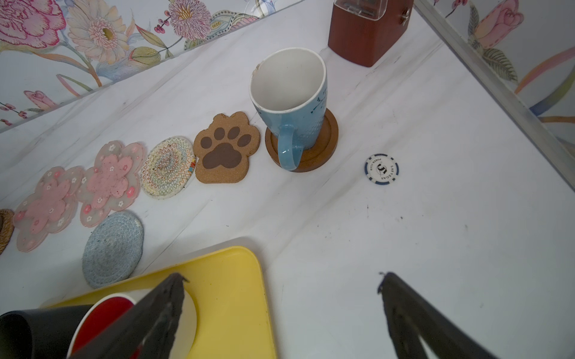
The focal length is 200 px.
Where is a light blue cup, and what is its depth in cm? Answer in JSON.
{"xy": [288, 84], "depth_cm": 25.2}
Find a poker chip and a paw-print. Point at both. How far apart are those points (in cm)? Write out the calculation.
Poker chip: pixel (382, 168), depth ~ 26.1 cm
Paw-print: pixel (224, 145), depth ~ 33.0 cm
Offset across the image ~ 22.6 cm
Depth offset = 33.0 - 26.1 = 6.9 cm
Distance = sqrt(offset across the image**2 + depth offset**2) = sqrt(22.6**2 + 6.9**2) = 23.6 cm
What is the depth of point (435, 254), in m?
0.216
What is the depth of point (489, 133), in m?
0.247
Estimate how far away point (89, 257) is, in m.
0.313
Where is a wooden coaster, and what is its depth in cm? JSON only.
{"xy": [316, 156], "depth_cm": 28.0}
